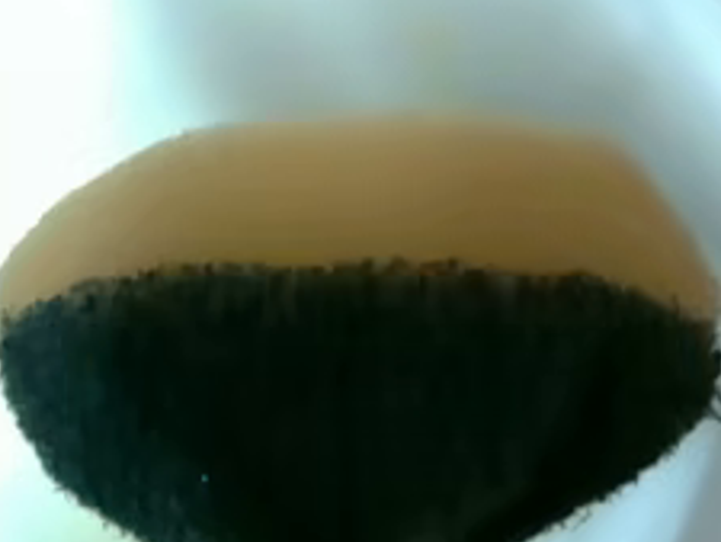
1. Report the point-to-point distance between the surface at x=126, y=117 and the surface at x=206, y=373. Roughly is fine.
0.06 metres
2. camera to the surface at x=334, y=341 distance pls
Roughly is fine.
0.07 metres
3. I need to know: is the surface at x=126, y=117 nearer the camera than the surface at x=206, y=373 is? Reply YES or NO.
NO
